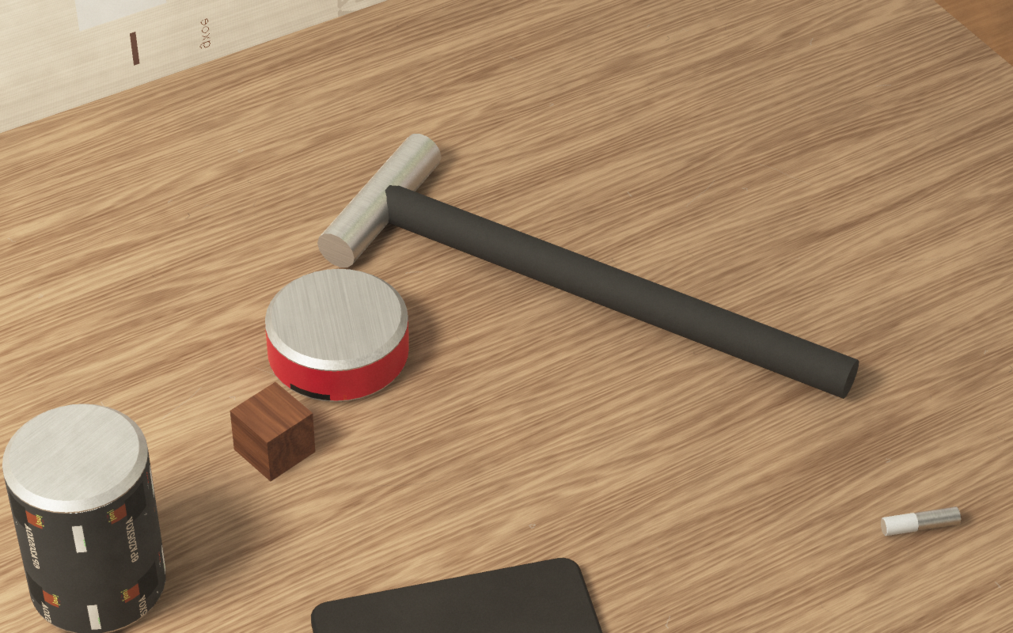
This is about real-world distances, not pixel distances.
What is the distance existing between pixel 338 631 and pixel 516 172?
0.39 metres

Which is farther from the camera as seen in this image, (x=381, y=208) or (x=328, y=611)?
(x=381, y=208)

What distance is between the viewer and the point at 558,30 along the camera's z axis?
61.70 inches

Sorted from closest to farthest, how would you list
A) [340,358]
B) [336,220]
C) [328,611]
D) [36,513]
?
[36,513]
[328,611]
[340,358]
[336,220]

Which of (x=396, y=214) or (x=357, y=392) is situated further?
(x=396, y=214)

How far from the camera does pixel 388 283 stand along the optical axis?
1.34 m

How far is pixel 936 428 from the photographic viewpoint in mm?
1305

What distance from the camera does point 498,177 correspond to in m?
1.46

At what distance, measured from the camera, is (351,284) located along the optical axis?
1.33 meters

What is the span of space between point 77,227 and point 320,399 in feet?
0.73

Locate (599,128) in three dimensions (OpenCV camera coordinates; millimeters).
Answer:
(63, -127, 1492)

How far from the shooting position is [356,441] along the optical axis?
129.0 centimetres

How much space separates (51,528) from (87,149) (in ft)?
1.35

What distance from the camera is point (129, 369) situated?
1327mm

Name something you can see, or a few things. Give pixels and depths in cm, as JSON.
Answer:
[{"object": "can", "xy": [337, 335], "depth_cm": 130.2}]

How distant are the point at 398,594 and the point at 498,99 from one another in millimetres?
435

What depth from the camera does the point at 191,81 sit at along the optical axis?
152.1cm

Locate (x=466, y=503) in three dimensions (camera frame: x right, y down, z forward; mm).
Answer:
(-23, 106, 1258)
